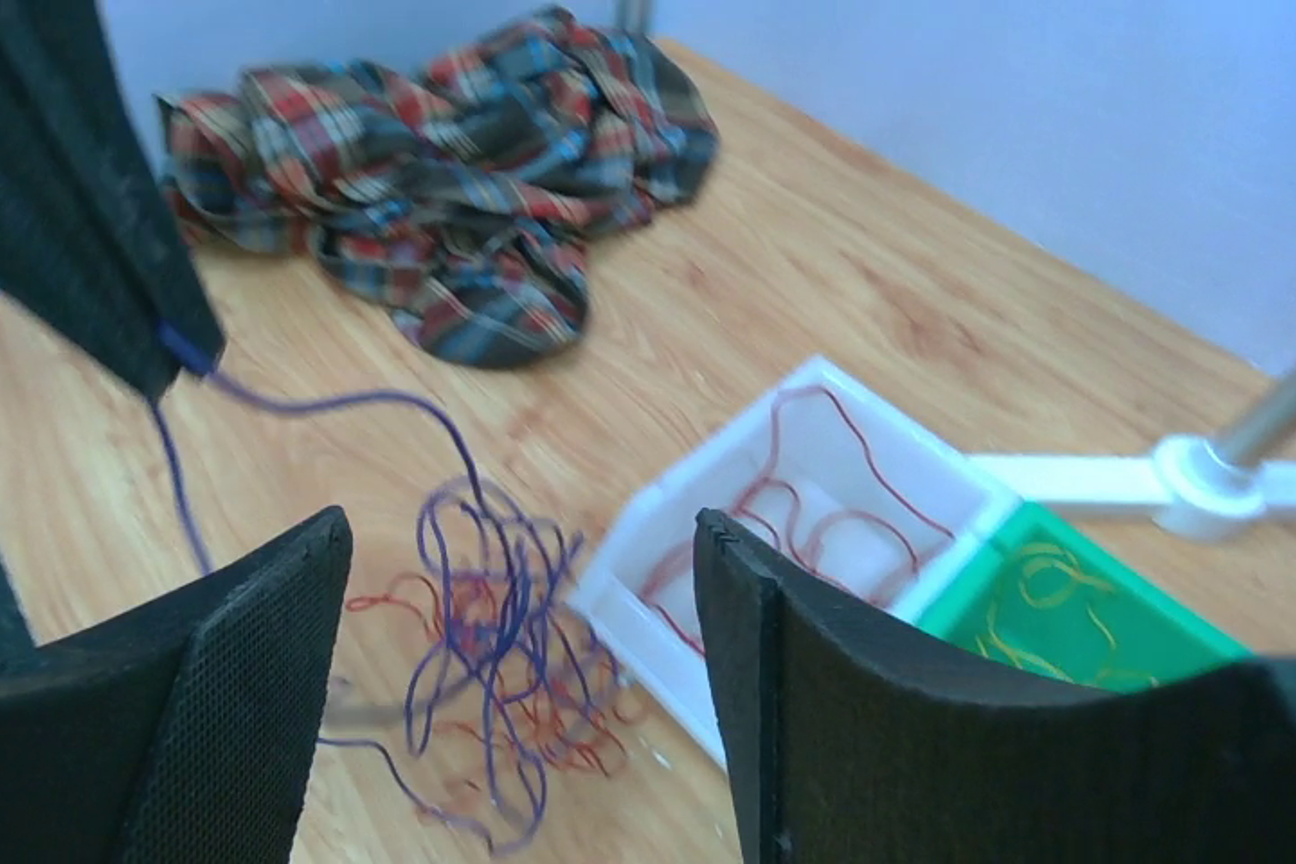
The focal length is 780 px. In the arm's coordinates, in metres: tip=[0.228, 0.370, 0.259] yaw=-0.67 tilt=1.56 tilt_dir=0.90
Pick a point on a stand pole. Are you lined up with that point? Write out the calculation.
Stand pole: pixel (1289, 405)
Where the gripper would land if lowered straight down: (526, 833)
Error right in the image ≈ 0.372 m
Error up in the image ≈ 0.173 m
Image right, in the arm's axes = (cos(yaw), sin(yaw)) = (cos(-0.67), sin(-0.67)) = (0.784, -0.621)
Image up, in the arm's axes = (-sin(yaw), cos(yaw)) = (0.621, 0.784)
Move = error right × image right + error up × image up = 0.372 × (0.784, -0.621) + 0.173 × (0.621, 0.784) = (0.399, -0.095) m
New position = tip + move = (0.228, 0.370) + (0.399, -0.095) = (0.627, 0.275) m
Distance to move = √(0.399² + (-0.095)²) = 0.410 m
Lined up (within 0.02 m)? 0.410 ≥ 0.02, so no
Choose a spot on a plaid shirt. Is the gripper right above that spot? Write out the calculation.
Plaid shirt: pixel (441, 179)
Where the gripper would land if lowered straight down: (526, 833)
Error right in the image ≈ -0.067 m
Error up in the image ≈ 0.376 m
Image right, in the arm's axes = (cos(yaw), sin(yaw)) = (cos(-0.67), sin(-0.67)) = (0.784, -0.621)
Image up, in the arm's axes = (-sin(yaw), cos(yaw)) = (0.621, 0.784)
Move = error right × image right + error up × image up = -0.067 × (0.784, -0.621) + 0.376 × (0.621, 0.784) = (0.181, 0.336) m
New position = tip + move = (0.228, 0.370) + (0.181, 0.336) = (0.409, 0.706) m
Distance to move = √(0.181² + 0.336²) = 0.382 m
Lined up (within 0.02 m)? 0.382 ≥ 0.02, so no
